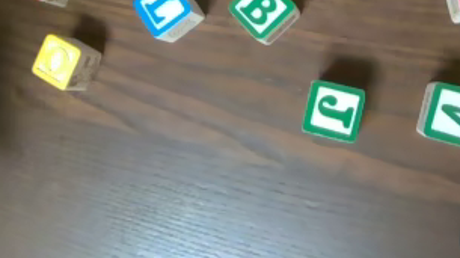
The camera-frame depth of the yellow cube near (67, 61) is 32.8 centimeters.
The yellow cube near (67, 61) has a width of 4.0 centimeters.
